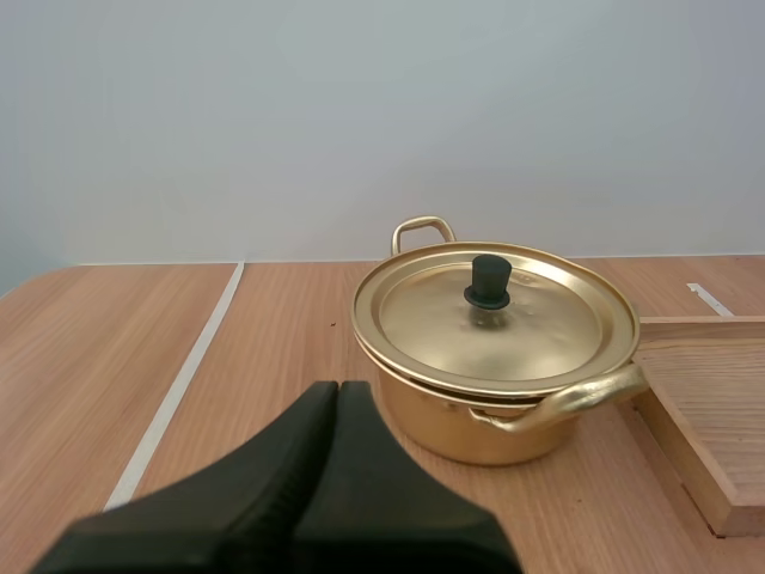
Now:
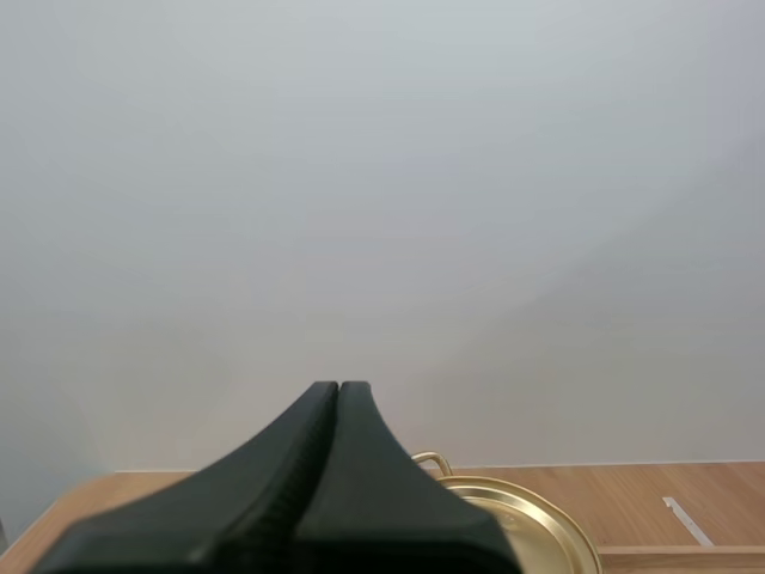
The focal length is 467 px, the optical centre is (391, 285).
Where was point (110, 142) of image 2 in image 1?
out of view
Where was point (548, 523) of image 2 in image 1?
[571, 282]
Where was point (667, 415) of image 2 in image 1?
[703, 199]
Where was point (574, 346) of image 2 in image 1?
[608, 107]
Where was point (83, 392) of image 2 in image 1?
[15, 169]
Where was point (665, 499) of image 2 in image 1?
[689, 285]
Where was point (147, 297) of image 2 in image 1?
[67, 33]
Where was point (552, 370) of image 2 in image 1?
[578, 139]
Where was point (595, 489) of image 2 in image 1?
[613, 277]
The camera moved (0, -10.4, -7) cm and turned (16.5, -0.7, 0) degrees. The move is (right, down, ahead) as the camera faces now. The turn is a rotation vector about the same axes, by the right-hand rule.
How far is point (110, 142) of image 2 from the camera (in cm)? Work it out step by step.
Match in image 1: out of view, so can't triangulate
Depth ≈ 44.9 cm
